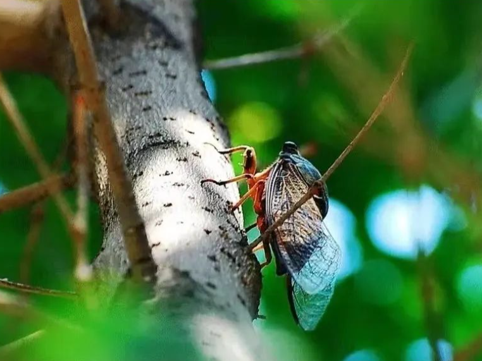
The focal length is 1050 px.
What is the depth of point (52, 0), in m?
0.345
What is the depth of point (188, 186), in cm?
25.9
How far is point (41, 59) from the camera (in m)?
0.355
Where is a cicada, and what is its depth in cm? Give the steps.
Pixel: (296, 231)
Edge pixels: (252, 148), (321, 317)
Size in the image = sqrt((321 - 252)^2 + (317 - 148)^2) = 183 px
Actual size: about 5.2 cm
Distance from the camera = focal length * actual size / size in the image = 1050 * 5.2 / 183 = 29.8 cm
